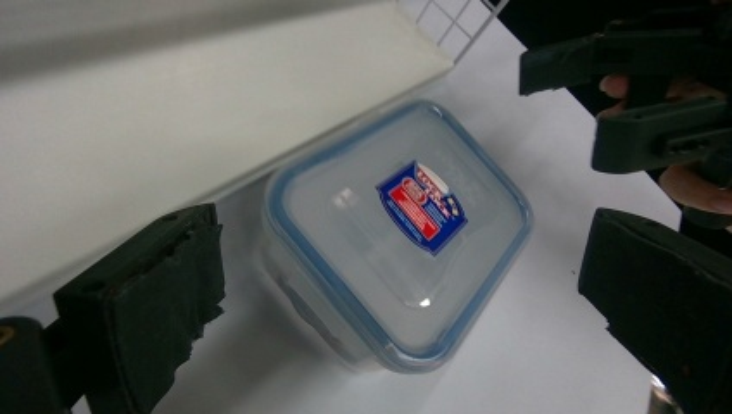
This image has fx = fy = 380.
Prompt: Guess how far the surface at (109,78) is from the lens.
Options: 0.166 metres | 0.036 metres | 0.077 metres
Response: 0.166 metres

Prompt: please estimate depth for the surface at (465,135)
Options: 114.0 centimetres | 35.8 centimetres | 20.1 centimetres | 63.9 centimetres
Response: 20.1 centimetres

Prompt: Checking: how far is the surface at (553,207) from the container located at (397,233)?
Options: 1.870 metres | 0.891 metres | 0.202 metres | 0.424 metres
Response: 0.202 metres

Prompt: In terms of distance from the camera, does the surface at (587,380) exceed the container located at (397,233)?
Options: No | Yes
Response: Yes

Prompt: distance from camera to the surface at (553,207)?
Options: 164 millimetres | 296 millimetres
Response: 296 millimetres

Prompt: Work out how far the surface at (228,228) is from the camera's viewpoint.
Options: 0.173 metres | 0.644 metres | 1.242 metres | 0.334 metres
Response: 0.173 metres

